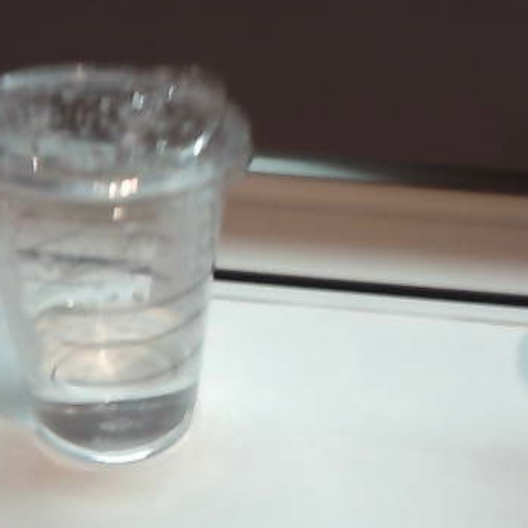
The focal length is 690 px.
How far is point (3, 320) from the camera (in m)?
0.328
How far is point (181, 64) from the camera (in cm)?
42.5
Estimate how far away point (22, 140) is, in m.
0.199
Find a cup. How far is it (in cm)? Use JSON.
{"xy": [96, 171], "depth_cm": 19.0}
